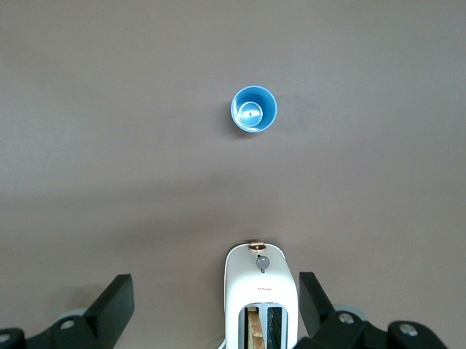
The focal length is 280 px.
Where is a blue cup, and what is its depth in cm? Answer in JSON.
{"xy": [253, 105], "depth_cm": 56.8}
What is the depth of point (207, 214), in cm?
64.3
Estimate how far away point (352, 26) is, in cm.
58.9
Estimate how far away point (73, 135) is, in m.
0.618
